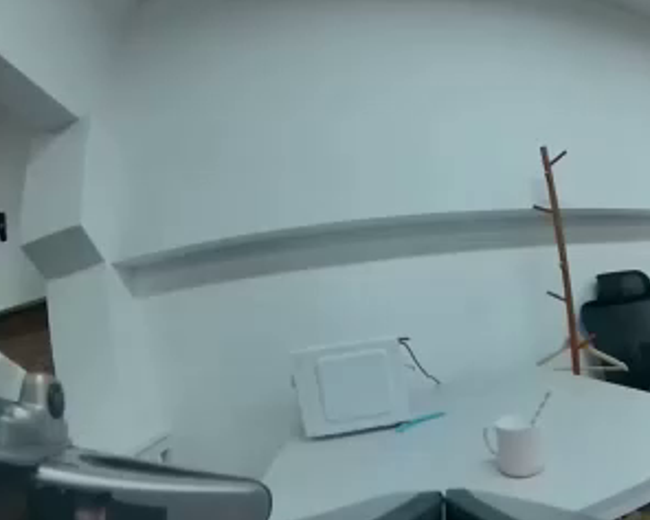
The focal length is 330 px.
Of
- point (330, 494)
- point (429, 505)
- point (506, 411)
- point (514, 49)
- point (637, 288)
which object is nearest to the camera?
point (429, 505)

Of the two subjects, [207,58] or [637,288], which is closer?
[637,288]

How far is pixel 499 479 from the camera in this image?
1.382 feet

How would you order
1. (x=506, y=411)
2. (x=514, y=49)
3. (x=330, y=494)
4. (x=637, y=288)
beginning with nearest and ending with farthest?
(x=330, y=494)
(x=506, y=411)
(x=637, y=288)
(x=514, y=49)

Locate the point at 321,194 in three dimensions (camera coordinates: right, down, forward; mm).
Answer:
(-18, -275, 1440)

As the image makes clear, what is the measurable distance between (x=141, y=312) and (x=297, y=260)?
0.79 metres

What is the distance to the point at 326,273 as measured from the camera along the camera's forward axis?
1.50 m

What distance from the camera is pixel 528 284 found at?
4.522 feet

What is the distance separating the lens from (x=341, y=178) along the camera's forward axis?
4.730 feet

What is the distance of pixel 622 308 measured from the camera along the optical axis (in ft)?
3.99

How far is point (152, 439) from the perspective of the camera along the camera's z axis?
1.25 metres

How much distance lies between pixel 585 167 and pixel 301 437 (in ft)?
5.74

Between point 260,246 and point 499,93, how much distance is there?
1.35m

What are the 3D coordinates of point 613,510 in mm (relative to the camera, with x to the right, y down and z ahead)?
(383, 346, 256)

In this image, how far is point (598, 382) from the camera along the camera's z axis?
77.0cm

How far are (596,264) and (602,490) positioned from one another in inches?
59.79

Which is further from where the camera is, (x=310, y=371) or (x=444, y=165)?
(x=444, y=165)

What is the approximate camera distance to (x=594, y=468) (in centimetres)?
34.6

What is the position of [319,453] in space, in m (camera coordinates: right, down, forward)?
(-0.036, 0.463, 0.738)

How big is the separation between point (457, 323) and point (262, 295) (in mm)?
885

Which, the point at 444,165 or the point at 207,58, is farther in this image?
the point at 207,58

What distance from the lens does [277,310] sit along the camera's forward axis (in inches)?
58.85

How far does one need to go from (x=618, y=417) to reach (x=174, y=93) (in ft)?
7.06
